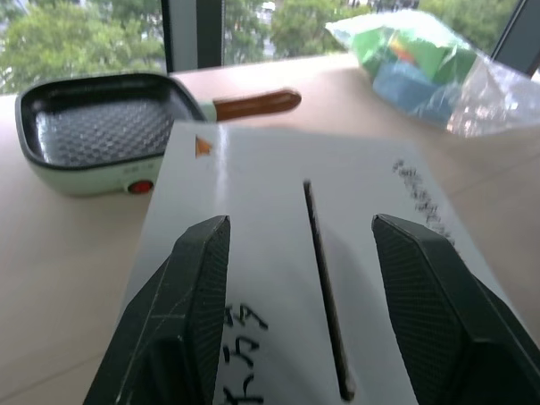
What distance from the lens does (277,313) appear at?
0.328 ft

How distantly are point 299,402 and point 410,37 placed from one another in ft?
1.896

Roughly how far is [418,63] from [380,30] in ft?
0.294

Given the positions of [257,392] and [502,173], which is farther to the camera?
[502,173]

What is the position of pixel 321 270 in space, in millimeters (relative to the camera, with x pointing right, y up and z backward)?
(17, -22, -113)

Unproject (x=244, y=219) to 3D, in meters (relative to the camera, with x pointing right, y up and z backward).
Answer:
(-0.010, -0.007, -0.132)

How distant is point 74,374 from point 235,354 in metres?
0.169

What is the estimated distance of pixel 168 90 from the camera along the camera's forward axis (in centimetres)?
39.9

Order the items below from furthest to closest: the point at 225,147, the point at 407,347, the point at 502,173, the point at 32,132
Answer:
the point at 502,173 > the point at 32,132 > the point at 225,147 > the point at 407,347

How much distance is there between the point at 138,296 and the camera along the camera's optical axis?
66mm

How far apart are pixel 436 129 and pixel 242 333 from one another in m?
0.513

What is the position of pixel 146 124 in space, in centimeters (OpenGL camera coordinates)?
(-12.5, 7.9, -35.5)

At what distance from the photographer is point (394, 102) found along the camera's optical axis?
1.802 ft

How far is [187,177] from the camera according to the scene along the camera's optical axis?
146mm

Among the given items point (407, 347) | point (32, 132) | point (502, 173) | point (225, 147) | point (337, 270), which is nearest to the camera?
point (407, 347)

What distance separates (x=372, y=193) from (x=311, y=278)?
0.063 meters

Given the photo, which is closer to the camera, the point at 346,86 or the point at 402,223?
the point at 402,223

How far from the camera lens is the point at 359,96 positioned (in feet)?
1.832

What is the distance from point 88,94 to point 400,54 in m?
0.446

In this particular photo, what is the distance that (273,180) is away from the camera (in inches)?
5.86

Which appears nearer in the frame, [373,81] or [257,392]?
[257,392]

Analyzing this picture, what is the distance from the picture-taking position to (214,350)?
0.251 ft

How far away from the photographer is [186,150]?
158 mm
